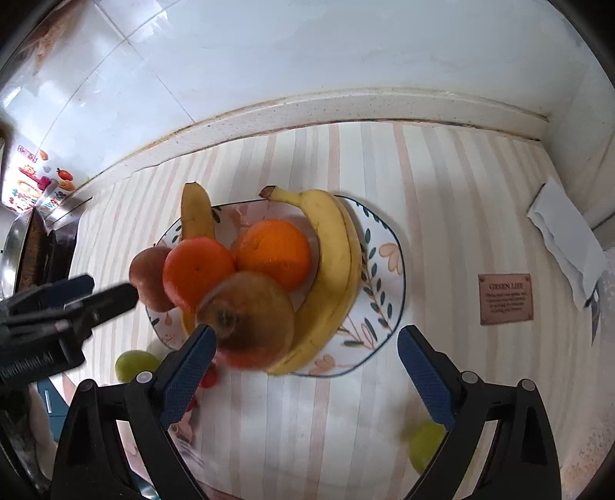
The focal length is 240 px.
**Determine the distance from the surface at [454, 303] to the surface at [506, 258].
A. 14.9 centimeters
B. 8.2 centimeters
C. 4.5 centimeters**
B

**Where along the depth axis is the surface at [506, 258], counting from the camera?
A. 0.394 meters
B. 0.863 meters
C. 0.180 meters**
C

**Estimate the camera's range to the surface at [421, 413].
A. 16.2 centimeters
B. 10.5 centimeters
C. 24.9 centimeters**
A

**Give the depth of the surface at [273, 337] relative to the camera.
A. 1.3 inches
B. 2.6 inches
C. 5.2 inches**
C

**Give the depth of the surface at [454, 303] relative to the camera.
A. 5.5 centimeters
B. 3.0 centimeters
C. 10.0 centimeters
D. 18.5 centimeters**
D

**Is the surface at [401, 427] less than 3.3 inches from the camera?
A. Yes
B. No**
B

